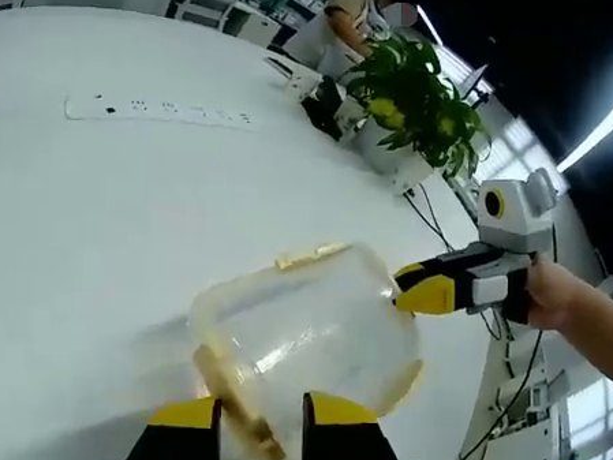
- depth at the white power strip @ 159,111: 301mm
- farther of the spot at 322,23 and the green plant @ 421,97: the spot at 322,23
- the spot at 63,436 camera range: 80mm
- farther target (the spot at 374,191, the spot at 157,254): the spot at 374,191
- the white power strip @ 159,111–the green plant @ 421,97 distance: 504mm
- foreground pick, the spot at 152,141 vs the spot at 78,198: the spot at 78,198
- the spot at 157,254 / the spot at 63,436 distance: 146mm
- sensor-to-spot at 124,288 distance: 161mm
